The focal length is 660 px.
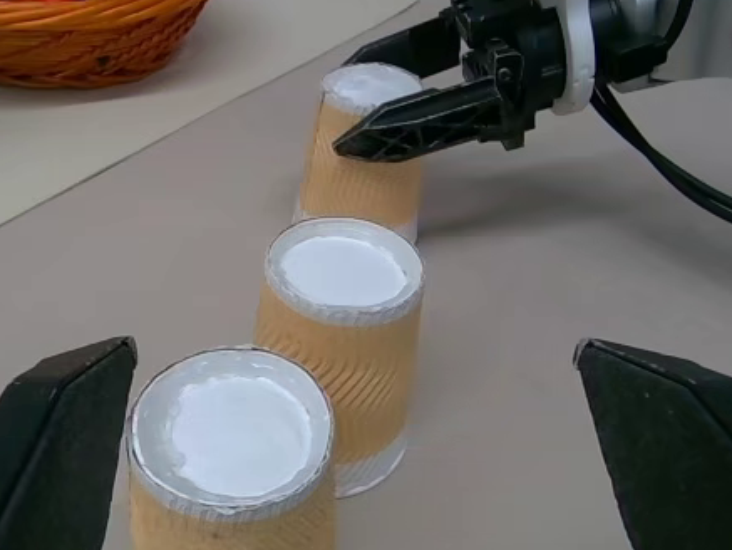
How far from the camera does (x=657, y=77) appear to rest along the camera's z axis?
1.095 feet

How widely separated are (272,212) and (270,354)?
0.671 feet

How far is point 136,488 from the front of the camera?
14.8 centimetres

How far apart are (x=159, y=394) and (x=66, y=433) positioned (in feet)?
0.304

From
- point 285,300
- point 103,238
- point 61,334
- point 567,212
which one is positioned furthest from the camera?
point 567,212

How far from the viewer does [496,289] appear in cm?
33.8

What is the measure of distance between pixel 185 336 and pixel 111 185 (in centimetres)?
13.4

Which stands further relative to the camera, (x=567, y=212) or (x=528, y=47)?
(x=567, y=212)

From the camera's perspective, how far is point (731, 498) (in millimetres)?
71

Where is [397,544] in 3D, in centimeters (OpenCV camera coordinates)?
(1.1, 9.3, 22.4)

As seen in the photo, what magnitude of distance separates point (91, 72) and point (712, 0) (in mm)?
367

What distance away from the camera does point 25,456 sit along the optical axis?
0.204 ft

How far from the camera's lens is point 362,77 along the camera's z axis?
323 mm

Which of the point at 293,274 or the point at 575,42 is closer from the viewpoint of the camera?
the point at 293,274

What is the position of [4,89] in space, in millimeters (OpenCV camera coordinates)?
(-251, -129, 443)

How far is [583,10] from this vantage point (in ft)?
0.995

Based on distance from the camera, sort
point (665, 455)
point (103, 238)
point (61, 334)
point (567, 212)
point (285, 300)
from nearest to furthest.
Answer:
point (665, 455) → point (285, 300) → point (61, 334) → point (103, 238) → point (567, 212)

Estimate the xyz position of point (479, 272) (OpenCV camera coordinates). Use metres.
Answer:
(0.057, -0.001, 0.347)

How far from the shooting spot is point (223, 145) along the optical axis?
0.422 meters

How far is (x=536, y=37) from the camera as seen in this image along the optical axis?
30.5cm

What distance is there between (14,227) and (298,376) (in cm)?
23.7
